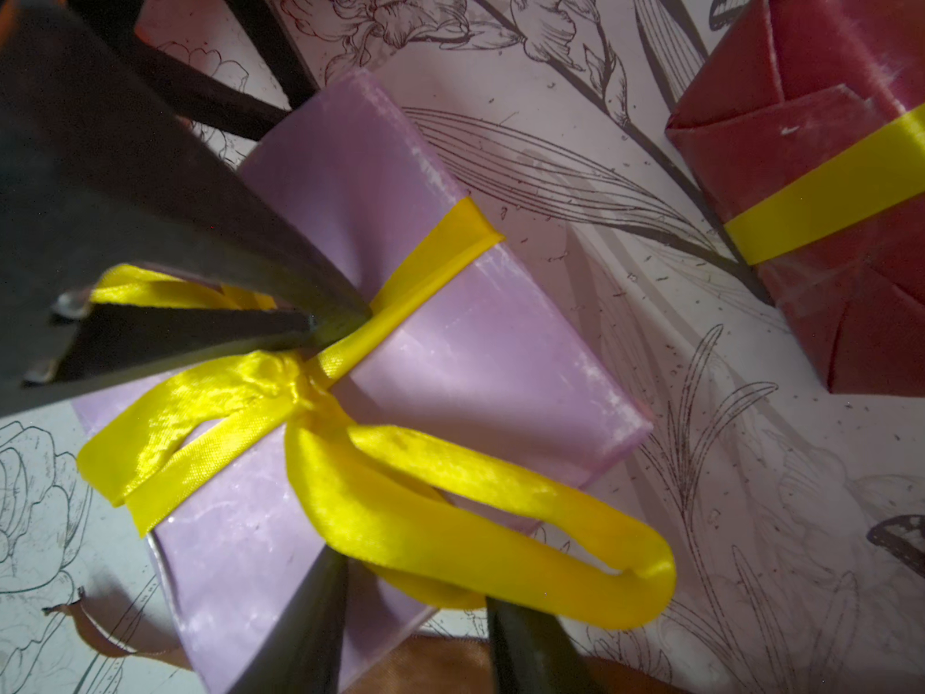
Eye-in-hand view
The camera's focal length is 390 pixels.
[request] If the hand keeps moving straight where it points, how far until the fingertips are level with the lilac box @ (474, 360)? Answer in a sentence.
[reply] The axial distance from the jaws to the lilac box @ (474, 360) is 1.1 in.
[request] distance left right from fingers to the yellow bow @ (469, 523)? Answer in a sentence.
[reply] Measured left/right from the fingertips, the yellow bow @ (469, 523) sits 0.4 in to the right.
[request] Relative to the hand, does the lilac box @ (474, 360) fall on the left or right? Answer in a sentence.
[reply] The lilac box @ (474, 360) is positioned to the gripper's right.
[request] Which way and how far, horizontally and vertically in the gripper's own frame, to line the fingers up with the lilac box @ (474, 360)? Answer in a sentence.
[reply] In the end effector's frame, pointing the fingers straight at the lilac box @ (474, 360) calls for a shift of 0.6 in to the right and 1.5 in up.
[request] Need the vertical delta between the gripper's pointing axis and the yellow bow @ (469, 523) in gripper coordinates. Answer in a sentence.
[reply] To line the gripper up with the yellow bow @ (469, 523) in its own frame, it must move 0.9 in up.
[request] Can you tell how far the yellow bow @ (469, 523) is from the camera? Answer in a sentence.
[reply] The picture puts the yellow bow @ (469, 523) at a depth of 3.0 in.
